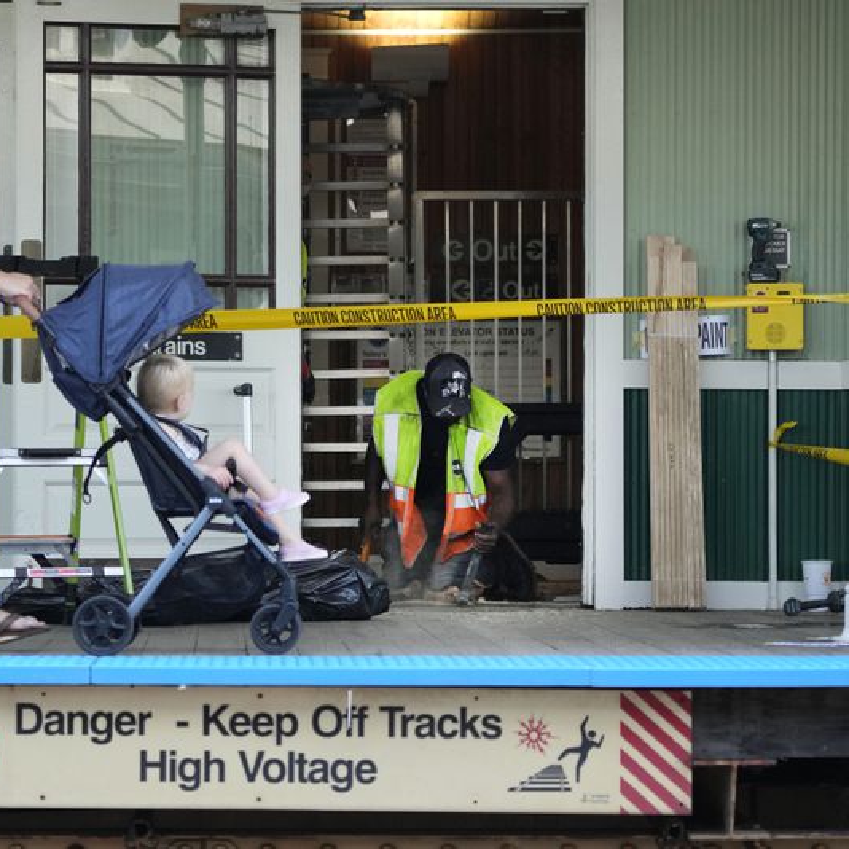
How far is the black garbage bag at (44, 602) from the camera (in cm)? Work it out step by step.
Opposite edges: (0, 595), (78, 598)
Physical size ≈ 26.4 cm
Apparent size = √((78 - 0)² + (598 - 595)²) = 78 px
Focal length ≈ 3220 px
Depth = focal length × physical size / apparent size = 3220 × 26.4 / 78 = 1089.8 cm
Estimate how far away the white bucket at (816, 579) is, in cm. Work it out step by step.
Opposite edges: (816, 559), (816, 600)
Physical size ≈ 16.1 cm
Apparent size = 600 - 559 = 41 px
Depth = focal length × physical size / apparent size = 3220 × 16.1 / 41 = 1264.4 cm
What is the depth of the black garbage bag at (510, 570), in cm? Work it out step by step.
Opposite edges: (507, 531), (507, 601)
Physical size ≈ 30.8 cm
Apparent size = 601 - 531 = 70 px
Depth = focal length × physical size / apparent size = 3220 × 30.8 / 70 = 1416.8 cm
